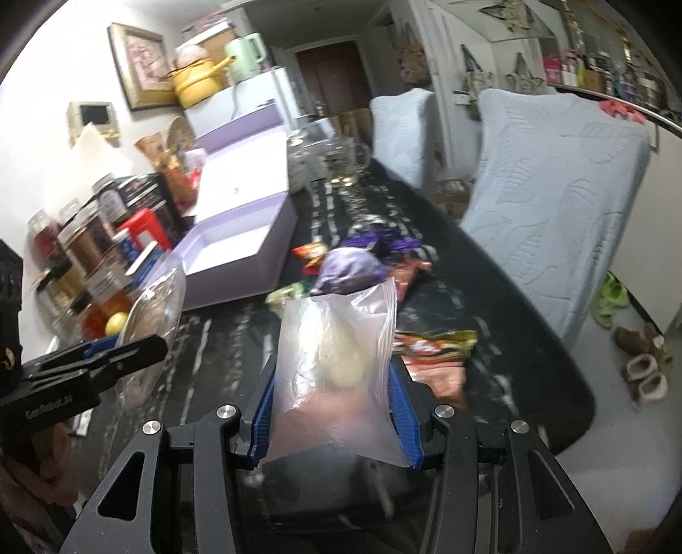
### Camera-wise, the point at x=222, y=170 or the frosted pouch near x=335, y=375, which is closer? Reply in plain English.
It's the frosted pouch near x=335, y=375.

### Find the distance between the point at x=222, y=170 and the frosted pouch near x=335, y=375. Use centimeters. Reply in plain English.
They're about 58.5 cm apart.

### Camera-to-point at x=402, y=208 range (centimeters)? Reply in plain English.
41.9 cm, roughly.

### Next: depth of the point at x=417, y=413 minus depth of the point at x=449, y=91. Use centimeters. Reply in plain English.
Just about -132.7 cm.

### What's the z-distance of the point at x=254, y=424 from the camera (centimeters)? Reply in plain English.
7.1 cm, roughly.

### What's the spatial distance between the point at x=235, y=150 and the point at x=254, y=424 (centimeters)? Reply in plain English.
My estimate is 62.7 cm.

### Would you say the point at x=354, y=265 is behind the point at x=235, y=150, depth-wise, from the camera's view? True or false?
False.

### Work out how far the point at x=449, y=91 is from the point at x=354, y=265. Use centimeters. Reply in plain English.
Close to 202.7 cm.

